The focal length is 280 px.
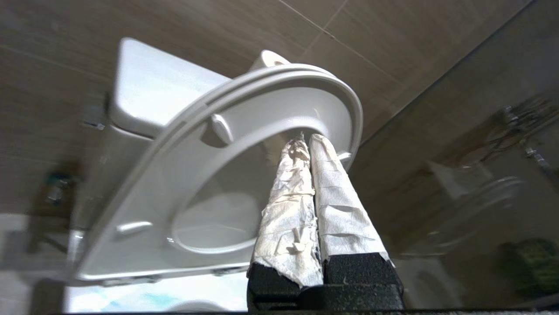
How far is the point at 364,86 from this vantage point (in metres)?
0.789

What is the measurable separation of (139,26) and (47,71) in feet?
0.623

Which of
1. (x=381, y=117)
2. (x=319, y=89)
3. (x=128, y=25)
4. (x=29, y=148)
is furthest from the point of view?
(x=381, y=117)

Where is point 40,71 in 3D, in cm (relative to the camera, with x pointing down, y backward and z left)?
(-16.4, -51.0, 42.9)

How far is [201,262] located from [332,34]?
558 mm

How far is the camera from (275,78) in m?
0.328

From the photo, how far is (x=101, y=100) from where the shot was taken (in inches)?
13.72

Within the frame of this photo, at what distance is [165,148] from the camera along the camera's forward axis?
34.0 centimetres

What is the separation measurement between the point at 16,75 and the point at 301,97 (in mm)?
521

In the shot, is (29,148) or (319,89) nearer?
(319,89)

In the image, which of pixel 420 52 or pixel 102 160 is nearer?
pixel 102 160

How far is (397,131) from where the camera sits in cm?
87.0

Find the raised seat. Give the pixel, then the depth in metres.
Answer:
(262, 110), 0.355 metres

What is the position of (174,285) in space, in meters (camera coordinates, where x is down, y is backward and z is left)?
(0.243, -0.552, 0.202)

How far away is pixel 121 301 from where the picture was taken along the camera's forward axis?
0.481m

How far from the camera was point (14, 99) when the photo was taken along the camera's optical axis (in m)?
0.535

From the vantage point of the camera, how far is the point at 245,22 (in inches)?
21.46

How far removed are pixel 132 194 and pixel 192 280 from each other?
294 millimetres
